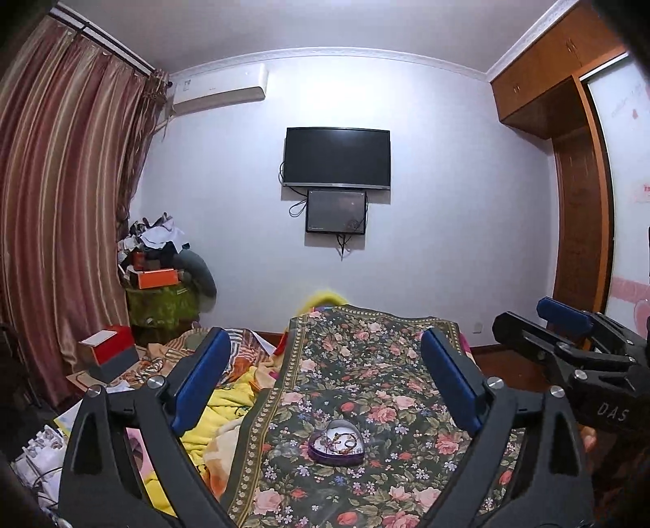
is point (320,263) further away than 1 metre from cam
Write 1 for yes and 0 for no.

1

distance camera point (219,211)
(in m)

1.70 metres

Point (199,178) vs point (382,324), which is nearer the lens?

point (382,324)

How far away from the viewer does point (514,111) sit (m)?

1.28 metres

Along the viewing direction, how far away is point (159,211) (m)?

1.71 metres

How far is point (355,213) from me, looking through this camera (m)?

1.60 metres

